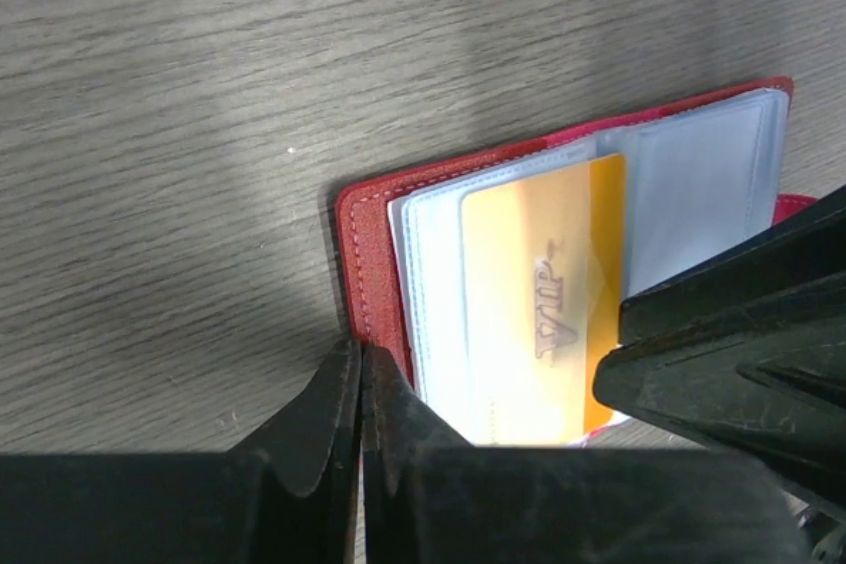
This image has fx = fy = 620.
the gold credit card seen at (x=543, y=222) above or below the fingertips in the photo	Above.
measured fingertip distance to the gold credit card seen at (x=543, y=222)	6 centimeters.
